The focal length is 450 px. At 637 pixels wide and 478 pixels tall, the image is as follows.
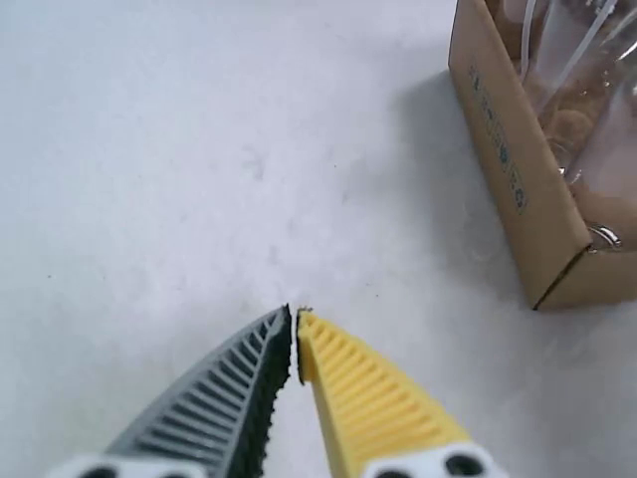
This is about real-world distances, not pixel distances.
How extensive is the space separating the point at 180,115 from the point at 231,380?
202mm

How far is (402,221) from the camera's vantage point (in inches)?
8.16

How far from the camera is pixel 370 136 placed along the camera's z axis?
0.775ft

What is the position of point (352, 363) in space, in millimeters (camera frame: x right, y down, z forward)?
(8, 31, 111)

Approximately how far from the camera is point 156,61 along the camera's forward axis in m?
0.293

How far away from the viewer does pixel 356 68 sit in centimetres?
26.6

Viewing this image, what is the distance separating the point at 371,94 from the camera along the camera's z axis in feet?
0.829

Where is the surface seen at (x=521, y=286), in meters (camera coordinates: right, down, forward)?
(0.082, 0.019, 0.185)

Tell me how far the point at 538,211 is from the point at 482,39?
0.088 metres

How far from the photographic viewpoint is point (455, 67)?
243mm

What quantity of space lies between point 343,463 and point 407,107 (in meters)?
0.201

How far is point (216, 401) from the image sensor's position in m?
0.096

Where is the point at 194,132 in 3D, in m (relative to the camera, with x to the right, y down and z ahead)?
(-0.071, -0.061, 0.255)

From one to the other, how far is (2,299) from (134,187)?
81 millimetres

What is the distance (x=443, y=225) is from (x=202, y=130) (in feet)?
0.472

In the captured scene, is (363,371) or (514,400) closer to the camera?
(363,371)

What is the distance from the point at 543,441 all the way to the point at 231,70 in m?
0.251

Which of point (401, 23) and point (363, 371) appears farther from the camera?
point (401, 23)

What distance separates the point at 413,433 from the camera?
0.089 meters

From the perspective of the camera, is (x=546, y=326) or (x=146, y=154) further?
(x=146, y=154)

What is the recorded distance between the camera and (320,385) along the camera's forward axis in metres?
0.107

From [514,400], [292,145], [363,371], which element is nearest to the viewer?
[363,371]

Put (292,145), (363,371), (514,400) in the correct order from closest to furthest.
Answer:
(363,371), (514,400), (292,145)
